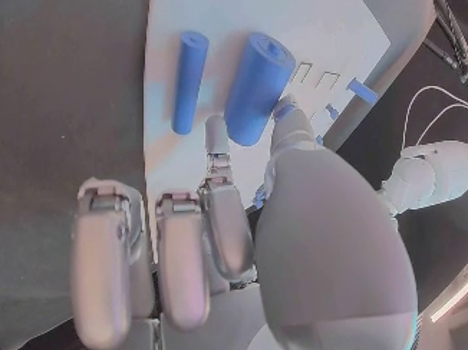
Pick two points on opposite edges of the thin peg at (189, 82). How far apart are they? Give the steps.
Physical size: about 5.0 cm
Edge pixels: (182, 134), (196, 32)
Size in pixels = sqrt((196 - 182)^2 + (134 - 32)^2) = 103 px
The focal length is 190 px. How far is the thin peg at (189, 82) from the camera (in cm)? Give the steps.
Depth = focal length * physical size / size in pixels = 190 * 5.0 / 103 = 9.2 cm
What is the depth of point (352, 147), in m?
0.81
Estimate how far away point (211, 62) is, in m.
0.11
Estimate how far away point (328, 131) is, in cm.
43.9
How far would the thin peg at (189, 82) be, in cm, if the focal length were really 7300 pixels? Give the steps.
Depth = focal length * physical size / size in pixels = 7300 * 5.0 / 103 = 354.4 cm
